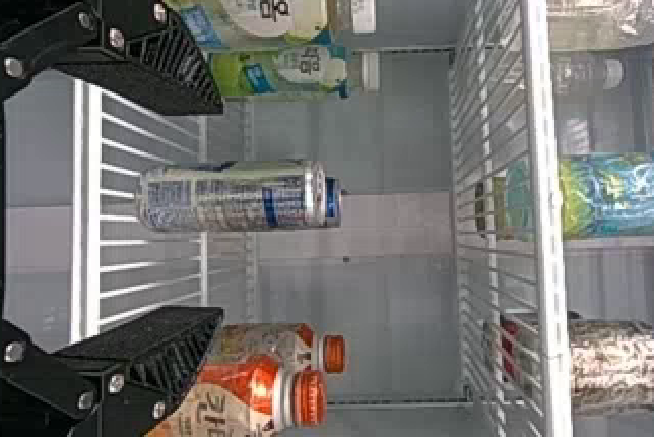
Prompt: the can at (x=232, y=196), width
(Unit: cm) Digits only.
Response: 5.0

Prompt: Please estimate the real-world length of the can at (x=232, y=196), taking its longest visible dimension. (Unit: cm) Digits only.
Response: 13.6

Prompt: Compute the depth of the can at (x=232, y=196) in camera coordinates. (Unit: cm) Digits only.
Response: 32.0

